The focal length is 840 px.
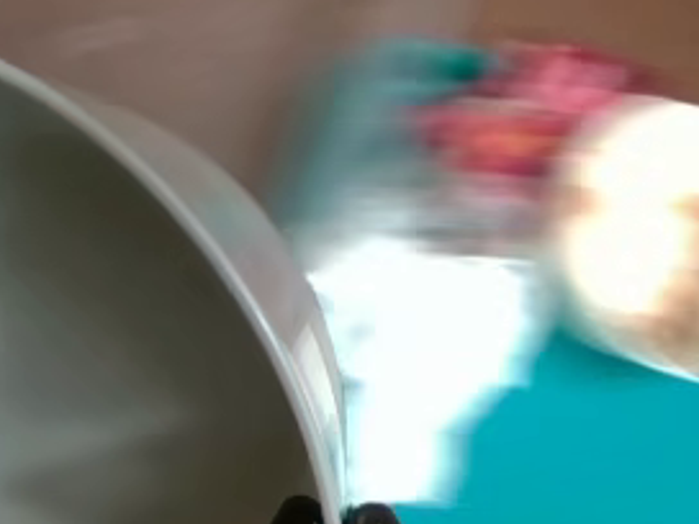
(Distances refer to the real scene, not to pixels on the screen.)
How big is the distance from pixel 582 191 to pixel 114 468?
283 mm

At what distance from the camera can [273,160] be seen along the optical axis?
347 millimetres

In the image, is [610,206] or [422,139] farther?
[610,206]

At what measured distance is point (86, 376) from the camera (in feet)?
0.464

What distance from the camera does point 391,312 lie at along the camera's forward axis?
33.5cm

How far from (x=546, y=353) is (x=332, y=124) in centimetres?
13.8

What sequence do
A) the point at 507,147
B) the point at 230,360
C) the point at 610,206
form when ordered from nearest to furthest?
the point at 230,360
the point at 507,147
the point at 610,206

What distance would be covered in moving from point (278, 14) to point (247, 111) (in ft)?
0.156

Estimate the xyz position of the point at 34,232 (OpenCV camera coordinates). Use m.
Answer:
(-0.052, -0.005, 0.137)

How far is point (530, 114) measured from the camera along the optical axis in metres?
0.336

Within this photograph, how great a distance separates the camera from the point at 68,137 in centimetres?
13.1

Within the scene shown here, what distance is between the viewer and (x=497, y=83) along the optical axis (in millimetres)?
339

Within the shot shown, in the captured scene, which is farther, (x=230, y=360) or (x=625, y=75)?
(x=625, y=75)

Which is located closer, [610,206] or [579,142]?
[579,142]

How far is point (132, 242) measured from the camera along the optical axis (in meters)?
0.135

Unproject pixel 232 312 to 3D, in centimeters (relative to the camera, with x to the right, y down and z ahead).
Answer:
(-1.9, 0.8, 13.4)

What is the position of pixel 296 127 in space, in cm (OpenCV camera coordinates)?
(-2.2, -5.7, 35.0)

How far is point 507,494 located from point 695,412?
10.7 centimetres

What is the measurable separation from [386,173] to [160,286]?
0.214 m

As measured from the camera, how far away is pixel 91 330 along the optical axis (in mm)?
140

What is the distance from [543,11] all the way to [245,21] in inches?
6.02

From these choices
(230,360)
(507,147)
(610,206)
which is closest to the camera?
(230,360)

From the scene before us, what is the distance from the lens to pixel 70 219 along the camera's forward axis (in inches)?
5.34
